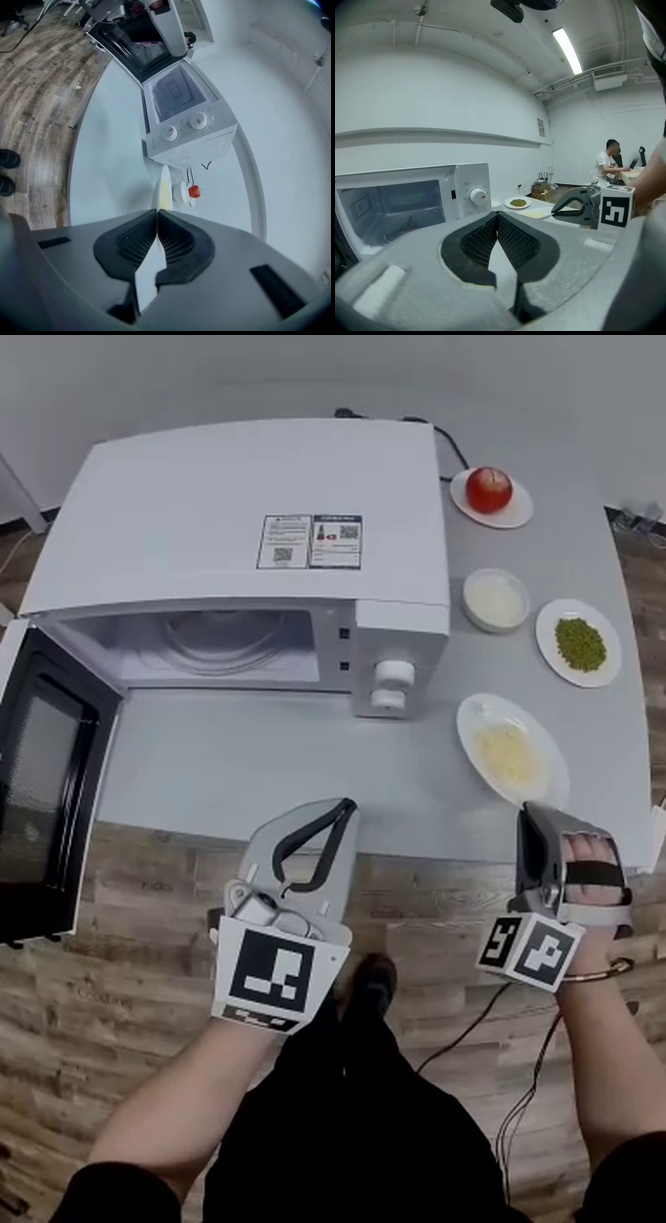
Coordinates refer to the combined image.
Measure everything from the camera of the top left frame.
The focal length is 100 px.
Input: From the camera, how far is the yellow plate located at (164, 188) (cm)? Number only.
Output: 14.1
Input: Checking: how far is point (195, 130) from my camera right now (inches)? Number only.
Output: 8.6
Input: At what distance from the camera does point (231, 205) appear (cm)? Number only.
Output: 113.1
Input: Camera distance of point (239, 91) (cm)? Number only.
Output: 107.9
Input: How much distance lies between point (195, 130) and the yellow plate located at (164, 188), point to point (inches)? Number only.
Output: 6.2
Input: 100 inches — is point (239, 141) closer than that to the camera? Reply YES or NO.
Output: YES
